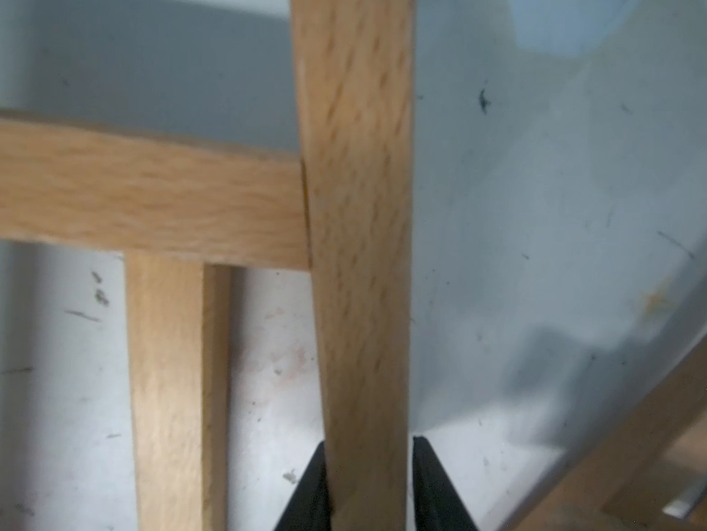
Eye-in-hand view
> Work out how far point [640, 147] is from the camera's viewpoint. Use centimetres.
approximately 8.9 centimeters
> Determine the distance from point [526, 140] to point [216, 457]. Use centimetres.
approximately 12.3 centimeters
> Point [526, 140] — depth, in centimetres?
approximately 8.7 centimeters
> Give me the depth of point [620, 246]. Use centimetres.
approximately 9.4 centimeters
